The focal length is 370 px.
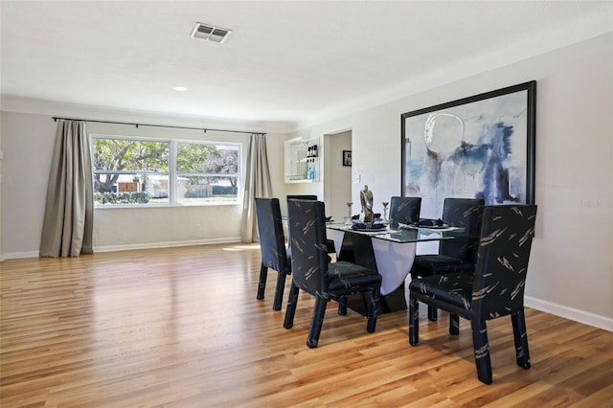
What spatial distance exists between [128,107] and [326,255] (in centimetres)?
512

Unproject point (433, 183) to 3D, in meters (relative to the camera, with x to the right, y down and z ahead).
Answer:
(1.47, -0.24, 4.29)

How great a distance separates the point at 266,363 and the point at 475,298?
4.17ft

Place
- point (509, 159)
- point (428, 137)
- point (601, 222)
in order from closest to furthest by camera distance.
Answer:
point (601, 222) < point (509, 159) < point (428, 137)

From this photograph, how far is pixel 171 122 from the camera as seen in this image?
265 inches

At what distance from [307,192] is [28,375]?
556 centimetres

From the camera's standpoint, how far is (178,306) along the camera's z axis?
134 inches

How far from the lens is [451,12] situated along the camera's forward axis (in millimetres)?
2797

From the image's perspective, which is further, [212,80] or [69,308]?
[212,80]

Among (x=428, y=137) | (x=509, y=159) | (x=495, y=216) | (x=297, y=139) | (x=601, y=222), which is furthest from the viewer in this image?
(x=297, y=139)

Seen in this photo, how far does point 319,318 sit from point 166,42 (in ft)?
9.01

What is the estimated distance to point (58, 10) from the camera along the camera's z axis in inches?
108

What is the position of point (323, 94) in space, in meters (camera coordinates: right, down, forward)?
(0.24, -1.55, 5.24)

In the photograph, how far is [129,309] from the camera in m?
3.29

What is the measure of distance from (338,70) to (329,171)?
8.87 ft

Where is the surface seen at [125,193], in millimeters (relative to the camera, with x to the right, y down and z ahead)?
(-3191, -178, 6562)

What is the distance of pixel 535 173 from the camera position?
3.27m

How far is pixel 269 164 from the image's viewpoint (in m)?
7.70

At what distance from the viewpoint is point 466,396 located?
190 cm

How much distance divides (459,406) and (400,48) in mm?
2985

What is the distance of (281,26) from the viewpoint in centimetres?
302

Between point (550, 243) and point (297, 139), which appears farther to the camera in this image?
point (297, 139)

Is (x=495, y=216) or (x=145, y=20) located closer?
(x=495, y=216)
